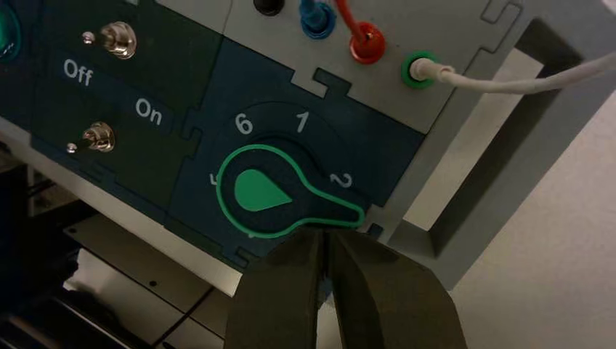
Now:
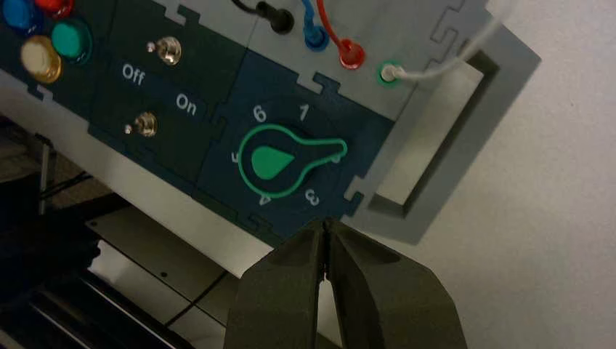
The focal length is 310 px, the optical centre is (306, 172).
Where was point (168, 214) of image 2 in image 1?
[147, 228]
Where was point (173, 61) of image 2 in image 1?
[128, 54]
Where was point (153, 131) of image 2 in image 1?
[110, 145]
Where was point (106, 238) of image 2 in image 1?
[86, 246]
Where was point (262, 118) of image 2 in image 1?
[247, 130]
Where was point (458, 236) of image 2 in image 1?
[486, 254]
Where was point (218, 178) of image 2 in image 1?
[195, 204]
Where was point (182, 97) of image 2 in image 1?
[143, 102]
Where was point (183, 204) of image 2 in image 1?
hidden
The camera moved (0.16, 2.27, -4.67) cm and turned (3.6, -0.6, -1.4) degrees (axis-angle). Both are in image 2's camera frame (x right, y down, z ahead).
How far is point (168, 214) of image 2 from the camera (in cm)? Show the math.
In image 1: (147, 228)
Lens distortion: small
Without the rotation = (147, 228) rotated by (-3.6, 0.6, 1.4) degrees = (147, 244)
Disparity in y = 244 - 214 = 30 px
Pixels from centre = 244 - 172 = 72 px
Depth = (focal length * move down - pixels from centre * move ahead) / disparity = (310 * 2.27 - 72 * (-4.67)) / 30 = (703.7 - (-336.24)) / 30 = 1039.94 / 30 = 34.7 cm
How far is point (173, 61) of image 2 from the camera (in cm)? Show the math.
In image 1: (128, 54)
Lens distortion: small
Without the rotation = (128, 54) rotated by (-3.6, 0.6, 1.4) degrees = (139, 72)
Disparity in x = 139 - 173 = -34 px
Pixels from centre = 139 - 306 = -167 px
Depth = (focal length * move right - pixels from centre * move ahead) / disparity = (310 * 0.16 - (-167) * (-4.67)) / (-34) = (49.6 - 779.89) / (-34) = -730.29 / (-34) = 21.5 cm
